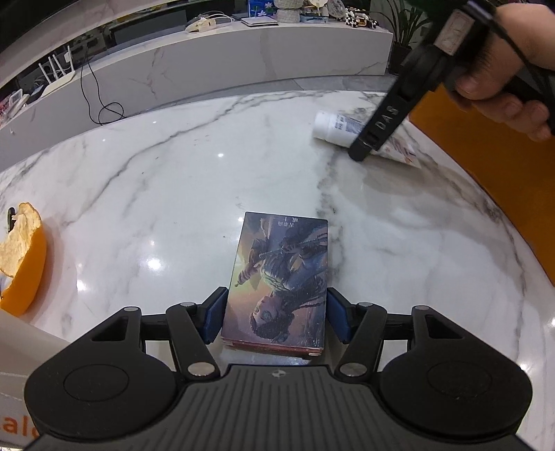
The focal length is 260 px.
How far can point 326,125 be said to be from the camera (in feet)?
0.743

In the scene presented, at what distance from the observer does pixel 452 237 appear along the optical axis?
0.637ft

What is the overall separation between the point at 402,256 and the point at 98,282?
0.239 m

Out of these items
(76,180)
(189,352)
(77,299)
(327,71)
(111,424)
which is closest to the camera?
(111,424)

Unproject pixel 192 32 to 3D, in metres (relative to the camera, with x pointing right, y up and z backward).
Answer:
(-0.409, 0.943, -0.903)

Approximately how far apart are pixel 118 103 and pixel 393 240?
126.5 cm

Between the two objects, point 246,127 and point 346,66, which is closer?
point 246,127

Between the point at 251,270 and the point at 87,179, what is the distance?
9.11 inches

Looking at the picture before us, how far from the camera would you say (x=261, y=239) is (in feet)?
0.502

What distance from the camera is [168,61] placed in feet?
2.872

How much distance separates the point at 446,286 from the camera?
170 millimetres

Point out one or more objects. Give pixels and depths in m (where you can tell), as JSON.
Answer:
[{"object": "tube", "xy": [333, 125], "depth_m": 0.227}, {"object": "illustrated book", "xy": [281, 274], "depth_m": 0.142}, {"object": "marble table", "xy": [173, 194], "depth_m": 0.214}, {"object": "long marble shelf", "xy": [243, 62], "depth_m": 1.017}, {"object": "orange bin", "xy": [509, 173]}, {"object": "orange peel", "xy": [24, 263]}]

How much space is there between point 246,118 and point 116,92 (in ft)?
3.439

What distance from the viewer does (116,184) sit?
22.3 centimetres

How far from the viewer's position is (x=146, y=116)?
0.289m

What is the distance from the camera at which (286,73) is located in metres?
1.135

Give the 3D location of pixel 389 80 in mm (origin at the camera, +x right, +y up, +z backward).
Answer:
(653, 905, -1261)

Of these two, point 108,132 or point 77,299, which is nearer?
point 77,299
